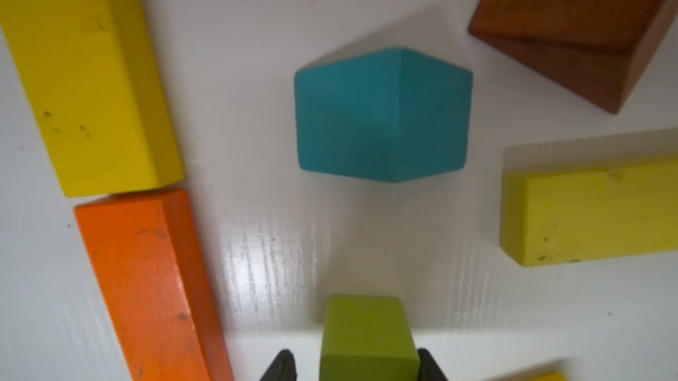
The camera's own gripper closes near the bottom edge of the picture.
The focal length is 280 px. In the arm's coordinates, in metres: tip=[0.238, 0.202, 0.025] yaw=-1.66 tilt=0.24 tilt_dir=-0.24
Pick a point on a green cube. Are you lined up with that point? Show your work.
Green cube: pixel (370, 361)
Spot straight below the gripper: (351, 367)
Error right in the picture: about 0.005 m
Error up in the picture: about 0.011 m
Picture right, in the arm's axes = (cos(yaw), sin(yaw)) = (cos(-1.66), sin(-1.66)) = (-0.089, -0.996)
Picture up, in the arm's axes = (-sin(yaw), cos(yaw)) = (0.996, -0.089)
Move = error right * picture right + error up * picture up = 0.005 * (-0.089, -0.996) + 0.011 * (0.996, -0.089) = (0.011, -0.006) m
Goal = tip + move = (0.238, 0.202) + (0.011, -0.006) = (0.249, 0.196) m
Length of the move = sqrt(0.011^2 + (-0.006)^2) = 0.013 m
Lined up (within 0.02 m)? 0.013 < 0.02, so yes
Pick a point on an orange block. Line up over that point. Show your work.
Orange block: pixel (137, 229)
Spot straight below the gripper: (351, 367)
Error right in the picture: about -0.070 m
Error up in the picture: about 0.045 m
Picture right, in the arm's axes = (cos(yaw), sin(yaw)) = (cos(-1.66), sin(-1.66)) = (-0.089, -0.996)
Picture up, in the arm's axes = (-sin(yaw), cos(yaw)) = (0.996, -0.089)
Move = error right * picture right + error up * picture up = -0.070 * (-0.089, -0.996) + 0.045 * (0.996, -0.089) = (0.051, 0.066) m
Goal = tip + move = (0.238, 0.202) + (0.051, 0.066) = (0.289, 0.268) m
Length of the move = sqrt(0.051^2 + 0.066^2) = 0.083 m
Lined up already (within 0.02 m)? 0.083 >= 0.02, so no
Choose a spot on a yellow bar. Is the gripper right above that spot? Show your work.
Yellow bar: pixel (71, 17)
Spot straight below the gripper: (351, 367)
Error right in the picture: about -0.078 m
Error up in the picture: about 0.102 m
Picture right, in the arm's axes = (cos(yaw), sin(yaw)) = (cos(-1.66), sin(-1.66)) = (-0.089, -0.996)
Picture up, in the arm's axes = (-sin(yaw), cos(yaw)) = (0.996, -0.089)
Move = error right * picture right + error up * picture up = -0.078 * (-0.089, -0.996) + 0.102 * (0.996, -0.089) = (0.109, 0.069) m
Goal = tip + move = (0.238, 0.202) + (0.109, 0.069) = (0.347, 0.271) m
Length of the move = sqrt(0.109^2 + 0.069^2) = 0.129 m
Lined up (within 0.02 m)? 0.129 >= 0.02, so no
